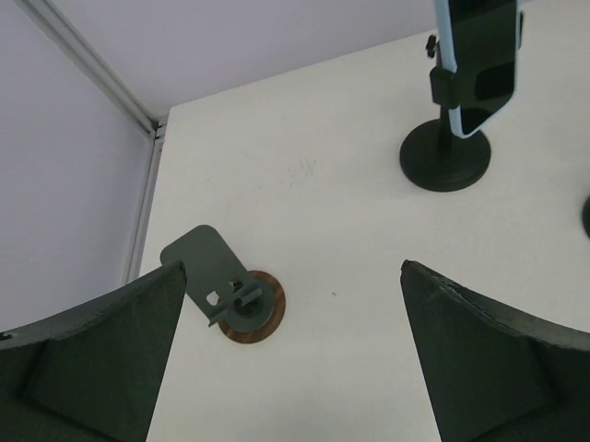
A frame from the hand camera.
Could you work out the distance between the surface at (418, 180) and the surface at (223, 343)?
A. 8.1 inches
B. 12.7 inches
B. 12.7 inches

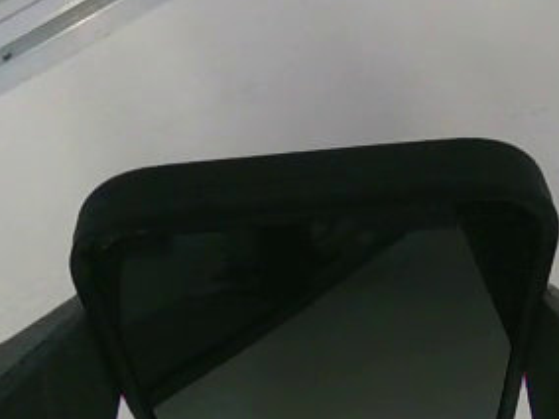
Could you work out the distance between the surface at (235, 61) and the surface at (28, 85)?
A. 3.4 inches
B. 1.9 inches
A. 3.4 inches

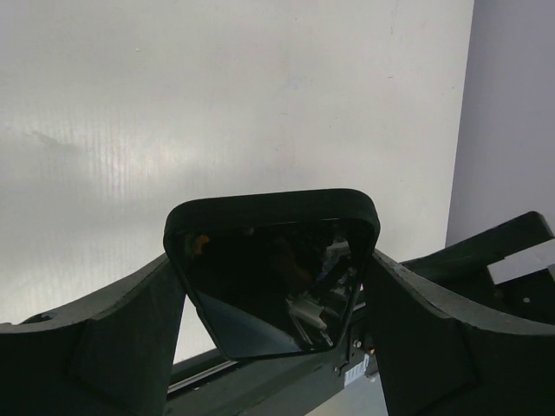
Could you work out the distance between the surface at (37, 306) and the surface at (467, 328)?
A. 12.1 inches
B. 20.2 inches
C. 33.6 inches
A. 12.1 inches

